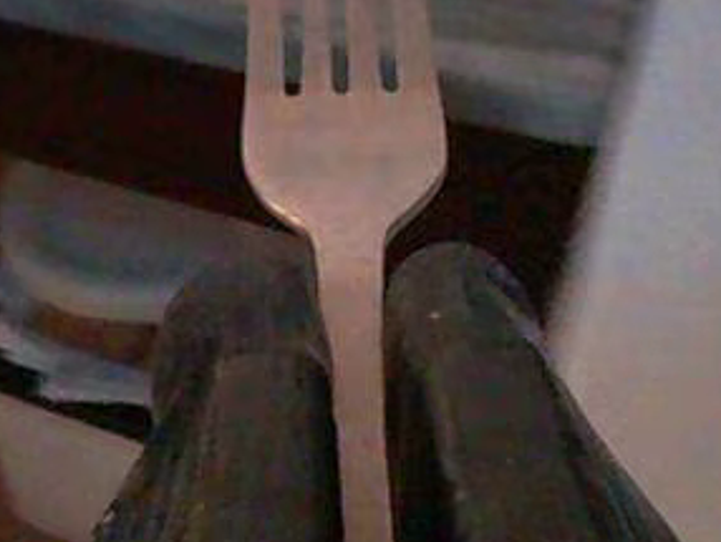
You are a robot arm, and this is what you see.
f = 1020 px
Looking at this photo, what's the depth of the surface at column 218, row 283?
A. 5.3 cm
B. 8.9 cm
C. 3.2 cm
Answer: B
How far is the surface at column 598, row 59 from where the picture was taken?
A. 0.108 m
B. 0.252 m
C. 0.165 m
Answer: B
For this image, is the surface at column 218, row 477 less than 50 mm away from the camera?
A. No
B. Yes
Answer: A
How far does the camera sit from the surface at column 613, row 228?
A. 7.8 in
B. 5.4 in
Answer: A
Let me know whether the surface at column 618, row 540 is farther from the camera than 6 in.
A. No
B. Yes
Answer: A
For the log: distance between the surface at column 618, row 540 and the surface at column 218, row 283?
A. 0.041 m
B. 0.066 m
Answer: A
